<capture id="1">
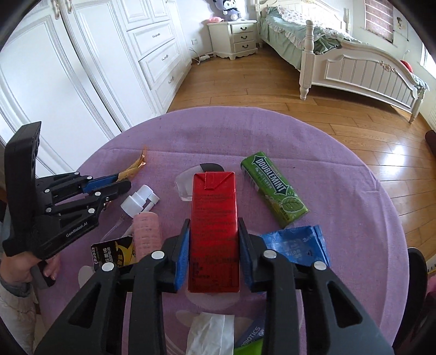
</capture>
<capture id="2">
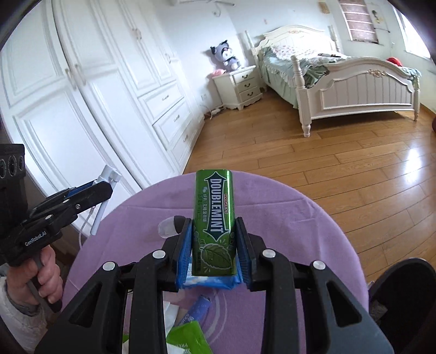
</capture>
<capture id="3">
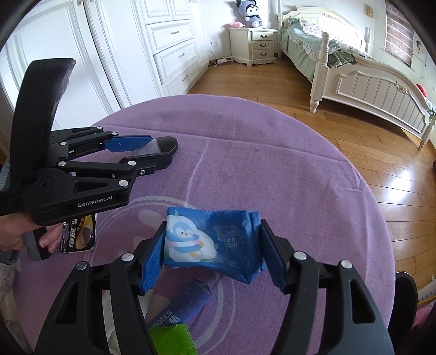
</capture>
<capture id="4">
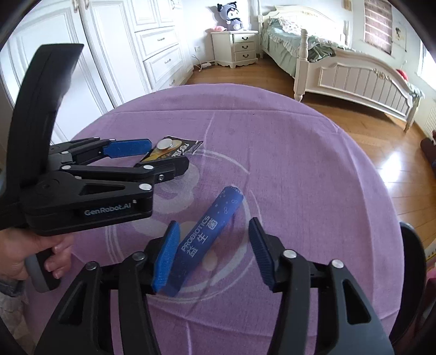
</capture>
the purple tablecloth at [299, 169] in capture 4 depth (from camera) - 15.1 centimetres.
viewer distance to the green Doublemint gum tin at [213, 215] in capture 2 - 11.1 centimetres.
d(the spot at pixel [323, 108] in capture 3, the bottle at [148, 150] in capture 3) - 161.2 centimetres.
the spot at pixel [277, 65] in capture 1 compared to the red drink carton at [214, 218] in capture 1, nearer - The red drink carton at [214, 218] in capture 1.
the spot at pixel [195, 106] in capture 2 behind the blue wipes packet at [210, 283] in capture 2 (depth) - 196.6 centimetres.
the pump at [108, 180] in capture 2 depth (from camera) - 15.0 centimetres.
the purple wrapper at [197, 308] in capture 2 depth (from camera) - 15.8 centimetres.
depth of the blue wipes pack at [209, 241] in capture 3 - 10.4 centimetres.
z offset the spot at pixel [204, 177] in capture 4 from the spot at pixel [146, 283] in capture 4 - 10.1 centimetres.
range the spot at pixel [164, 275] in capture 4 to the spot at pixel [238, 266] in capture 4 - 5.8 centimetres.
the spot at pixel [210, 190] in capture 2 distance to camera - 11.9 centimetres.
